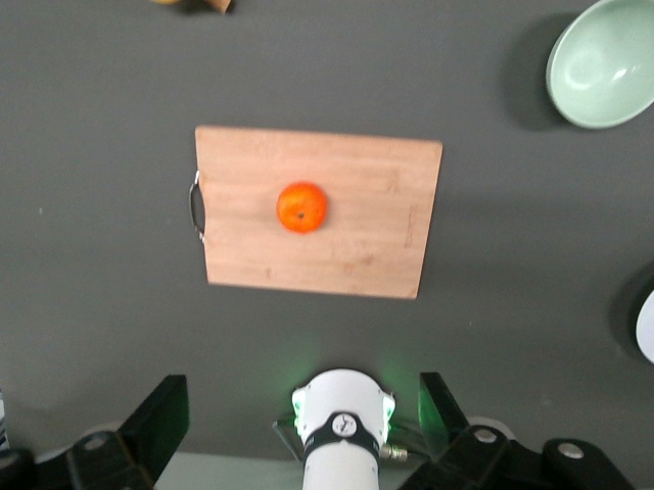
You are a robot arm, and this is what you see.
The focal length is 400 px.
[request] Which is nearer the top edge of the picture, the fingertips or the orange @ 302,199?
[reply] the orange @ 302,199
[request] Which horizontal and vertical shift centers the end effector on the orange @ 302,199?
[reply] 0.025m left; 0.095m up
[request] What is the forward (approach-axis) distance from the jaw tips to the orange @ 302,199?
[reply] 0.353m
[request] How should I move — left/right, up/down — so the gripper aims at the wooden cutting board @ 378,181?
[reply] 0.076m right; 0.122m up
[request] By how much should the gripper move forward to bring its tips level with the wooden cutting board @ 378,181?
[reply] 0.392m
